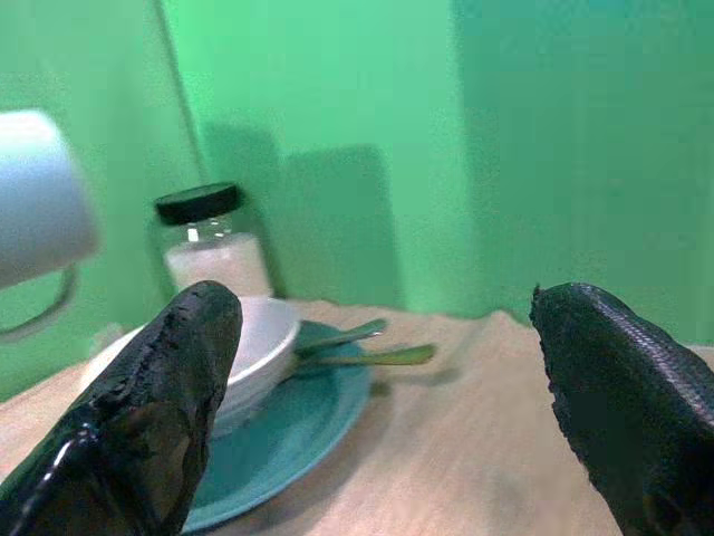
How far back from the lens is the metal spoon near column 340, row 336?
around 36.7 centimetres
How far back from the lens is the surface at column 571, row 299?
around 8.6 centimetres
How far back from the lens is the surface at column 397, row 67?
around 38.5 centimetres
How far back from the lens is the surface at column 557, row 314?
around 9.0 centimetres
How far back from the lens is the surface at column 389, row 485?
around 26.6 centimetres
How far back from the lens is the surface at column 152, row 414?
around 6.3 centimetres
